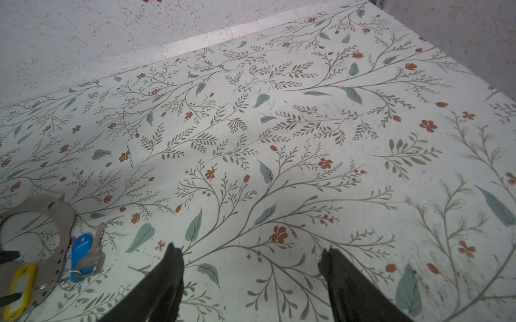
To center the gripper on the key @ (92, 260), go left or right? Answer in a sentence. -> Relative to the end effector, the key @ (92, 260) falls on the left.
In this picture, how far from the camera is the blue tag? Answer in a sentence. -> The blue tag is at a depth of 20.2cm.
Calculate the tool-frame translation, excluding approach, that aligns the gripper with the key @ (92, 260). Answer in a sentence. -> The in-plane displacement from the gripper axis to the key @ (92, 260) amounts to 17.2cm left and 9.1cm down.
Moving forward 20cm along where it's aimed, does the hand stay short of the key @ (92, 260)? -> No.
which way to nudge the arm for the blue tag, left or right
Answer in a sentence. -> Horizontally, the blue tag is offset from the gripper to the left.
